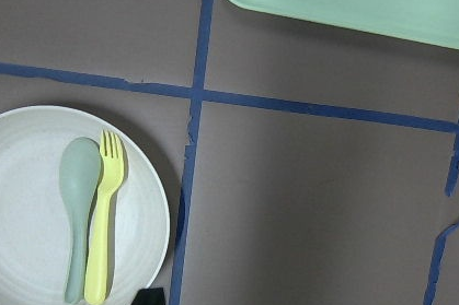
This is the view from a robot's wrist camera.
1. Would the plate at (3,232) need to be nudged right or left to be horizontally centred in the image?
right
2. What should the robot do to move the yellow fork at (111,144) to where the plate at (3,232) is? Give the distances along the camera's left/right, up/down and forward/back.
left: 10.6 centimeters, down: 7.8 centimeters, forward: 2.6 centimeters
